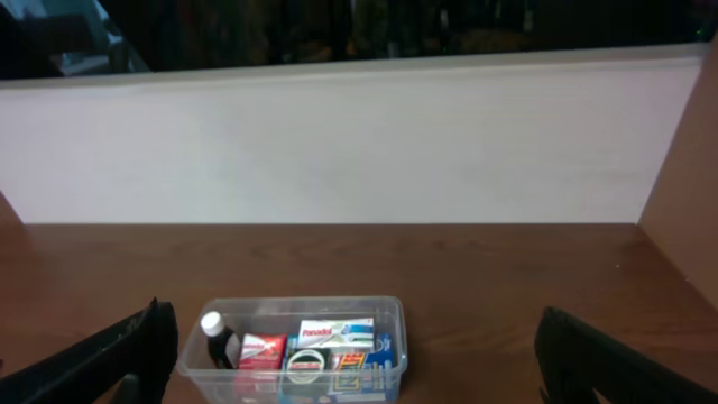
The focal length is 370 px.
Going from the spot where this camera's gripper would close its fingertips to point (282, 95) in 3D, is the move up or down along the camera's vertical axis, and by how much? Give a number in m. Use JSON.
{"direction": "up", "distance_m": 0.248}

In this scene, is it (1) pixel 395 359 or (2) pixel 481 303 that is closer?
(1) pixel 395 359

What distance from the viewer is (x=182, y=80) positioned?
749 mm

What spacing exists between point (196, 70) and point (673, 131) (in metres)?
0.998

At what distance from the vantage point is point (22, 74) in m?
0.858

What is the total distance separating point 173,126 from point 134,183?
217 millimetres

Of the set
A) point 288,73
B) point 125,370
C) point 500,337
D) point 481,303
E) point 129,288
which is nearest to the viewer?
point 125,370

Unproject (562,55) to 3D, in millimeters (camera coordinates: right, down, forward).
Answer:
(379, -265, 660)

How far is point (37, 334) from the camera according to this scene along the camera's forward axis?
69.2 cm

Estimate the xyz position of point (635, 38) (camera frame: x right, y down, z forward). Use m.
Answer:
(0.525, -0.303, 0.676)

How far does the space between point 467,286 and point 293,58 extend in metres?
0.591

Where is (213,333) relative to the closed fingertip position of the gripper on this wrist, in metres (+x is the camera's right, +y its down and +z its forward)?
(-0.214, 0.167, 0.453)

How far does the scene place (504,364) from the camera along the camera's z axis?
574 millimetres

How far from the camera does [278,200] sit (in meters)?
0.887

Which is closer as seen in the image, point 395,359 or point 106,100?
point 395,359

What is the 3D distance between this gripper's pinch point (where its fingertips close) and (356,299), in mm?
508

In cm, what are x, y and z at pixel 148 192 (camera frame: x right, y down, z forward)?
(-52.3, -2.0, 91.6)

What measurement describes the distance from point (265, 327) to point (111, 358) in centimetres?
59.8

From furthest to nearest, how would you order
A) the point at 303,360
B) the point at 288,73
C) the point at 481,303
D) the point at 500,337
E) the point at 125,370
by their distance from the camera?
the point at 288,73 → the point at 481,303 → the point at 500,337 → the point at 303,360 → the point at 125,370

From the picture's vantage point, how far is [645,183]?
776 mm

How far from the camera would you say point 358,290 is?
72.8cm

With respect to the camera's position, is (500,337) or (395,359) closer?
(395,359)

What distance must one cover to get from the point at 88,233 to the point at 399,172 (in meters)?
0.840

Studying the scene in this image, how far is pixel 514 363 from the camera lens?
1.884ft

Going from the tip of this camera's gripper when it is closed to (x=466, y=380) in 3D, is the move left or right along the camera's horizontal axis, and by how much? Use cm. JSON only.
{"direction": "right", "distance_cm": 17.0}

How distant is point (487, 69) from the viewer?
678 millimetres

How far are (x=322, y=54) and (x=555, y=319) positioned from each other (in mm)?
763
